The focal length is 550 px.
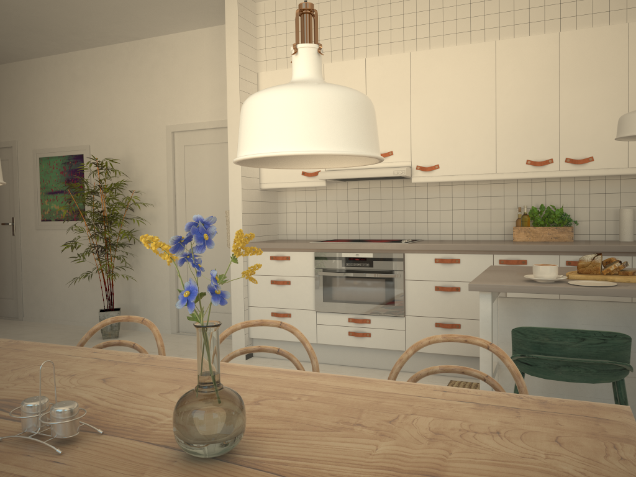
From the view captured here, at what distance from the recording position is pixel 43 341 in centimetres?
515

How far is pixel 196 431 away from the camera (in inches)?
33.2

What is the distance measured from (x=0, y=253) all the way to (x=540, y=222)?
229 inches

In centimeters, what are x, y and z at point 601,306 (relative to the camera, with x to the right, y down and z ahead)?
(120, 30, 233)

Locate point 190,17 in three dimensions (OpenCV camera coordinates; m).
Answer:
(-1.12, -1.91, 4.85)

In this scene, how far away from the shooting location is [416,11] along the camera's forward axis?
158 inches

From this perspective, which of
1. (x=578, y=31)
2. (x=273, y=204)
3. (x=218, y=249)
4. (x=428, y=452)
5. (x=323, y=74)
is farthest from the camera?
(x=218, y=249)

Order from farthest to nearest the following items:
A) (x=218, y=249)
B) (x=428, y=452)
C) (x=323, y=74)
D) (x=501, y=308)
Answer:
1. (x=218, y=249)
2. (x=323, y=74)
3. (x=501, y=308)
4. (x=428, y=452)

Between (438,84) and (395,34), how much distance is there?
51 centimetres

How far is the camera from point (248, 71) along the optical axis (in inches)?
174

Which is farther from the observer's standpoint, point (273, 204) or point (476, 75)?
point (273, 204)

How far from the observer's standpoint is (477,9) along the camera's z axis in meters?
3.85

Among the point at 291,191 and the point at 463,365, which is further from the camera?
the point at 291,191

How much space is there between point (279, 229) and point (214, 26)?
1.98m

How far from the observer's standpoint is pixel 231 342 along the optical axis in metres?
5.00

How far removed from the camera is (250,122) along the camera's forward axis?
30.5 inches

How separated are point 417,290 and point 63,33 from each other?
4101 millimetres

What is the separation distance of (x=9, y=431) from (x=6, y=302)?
619 centimetres

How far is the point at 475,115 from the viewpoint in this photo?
3.87 meters

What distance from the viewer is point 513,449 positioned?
2.92ft

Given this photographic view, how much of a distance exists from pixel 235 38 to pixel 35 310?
3.92m

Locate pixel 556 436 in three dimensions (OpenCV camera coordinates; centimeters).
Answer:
(41, 34, 94)
